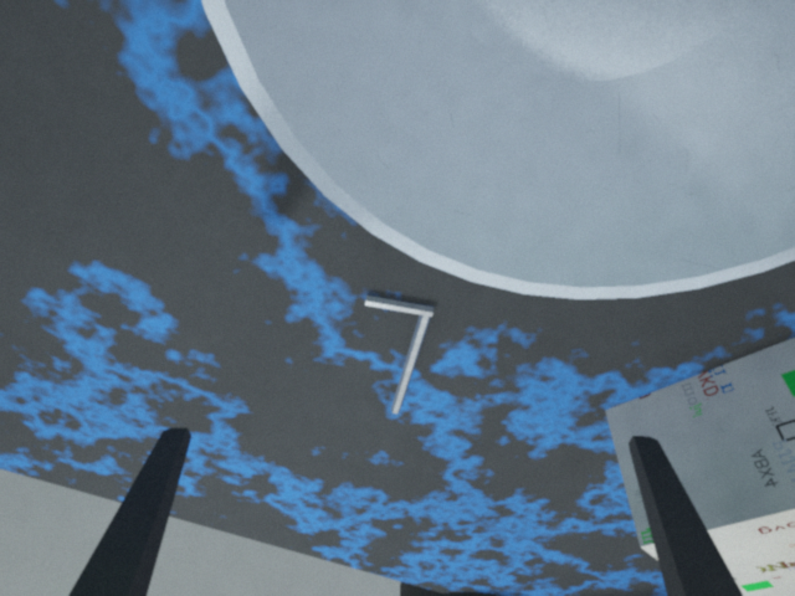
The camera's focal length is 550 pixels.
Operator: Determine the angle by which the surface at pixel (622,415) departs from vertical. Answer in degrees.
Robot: 0°.
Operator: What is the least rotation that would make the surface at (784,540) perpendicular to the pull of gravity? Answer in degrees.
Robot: 0°.
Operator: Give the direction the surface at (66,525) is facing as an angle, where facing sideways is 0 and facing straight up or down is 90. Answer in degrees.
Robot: 0°.
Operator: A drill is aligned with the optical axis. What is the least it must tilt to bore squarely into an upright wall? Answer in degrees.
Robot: 46°.
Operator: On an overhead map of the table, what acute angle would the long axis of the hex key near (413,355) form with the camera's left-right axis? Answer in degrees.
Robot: 79°.
